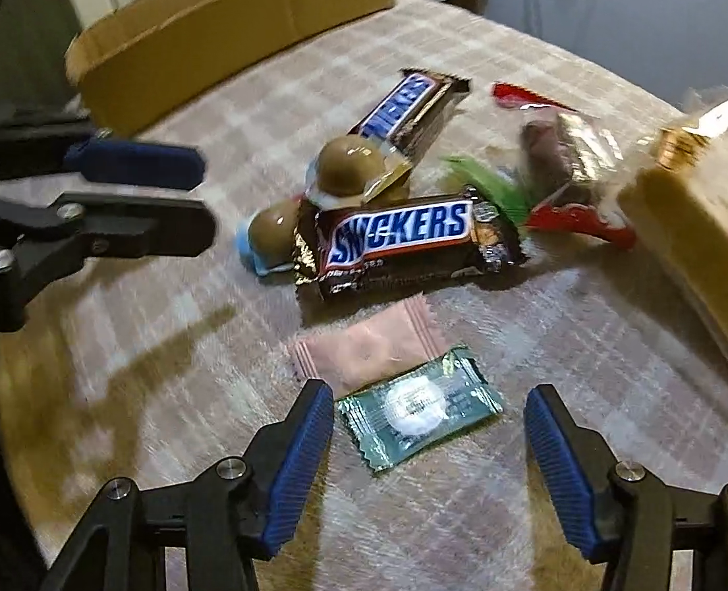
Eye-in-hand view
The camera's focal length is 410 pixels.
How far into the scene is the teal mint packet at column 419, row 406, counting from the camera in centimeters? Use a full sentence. Looking through the camera, the teal mint packet at column 419, row 406 is about 11.9cm away.
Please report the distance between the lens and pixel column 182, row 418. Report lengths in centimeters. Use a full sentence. The depth of pixel column 182, row 418 is 13.0cm.
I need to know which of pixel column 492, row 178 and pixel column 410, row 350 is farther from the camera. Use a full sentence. From the camera's viewpoint, the farther of pixel column 492, row 178 and pixel column 410, row 350 is pixel column 492, row 178.
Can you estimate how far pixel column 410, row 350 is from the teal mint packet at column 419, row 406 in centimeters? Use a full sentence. As the crow flies, the teal mint packet at column 419, row 406 to pixel column 410, row 350 is 2.0cm.
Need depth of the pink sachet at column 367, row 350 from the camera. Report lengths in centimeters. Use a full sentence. The pink sachet at column 367, row 350 has a depth from the camera of 13.2cm.
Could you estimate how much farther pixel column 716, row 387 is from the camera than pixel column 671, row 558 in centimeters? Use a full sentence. The difference in camera distance, pixel column 716, row 387 minus pixel column 671, row 558, is 6.1cm.
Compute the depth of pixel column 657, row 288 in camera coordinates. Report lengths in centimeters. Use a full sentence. Pixel column 657, row 288 is at a depth of 12.8cm.
